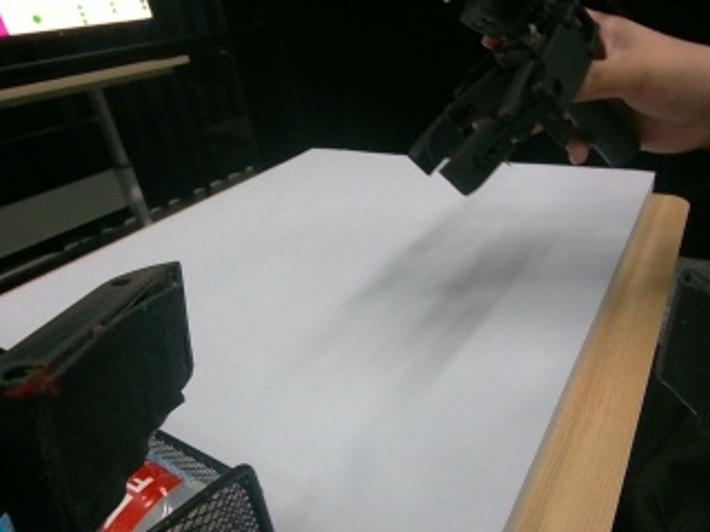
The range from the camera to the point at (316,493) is 238 mm.
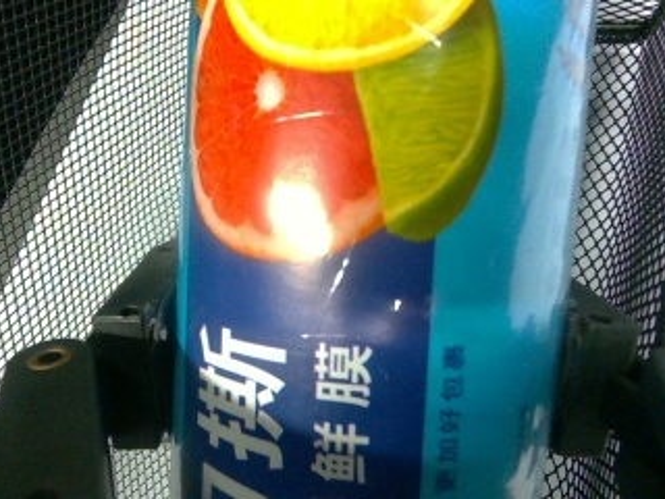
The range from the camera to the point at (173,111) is 212 mm.
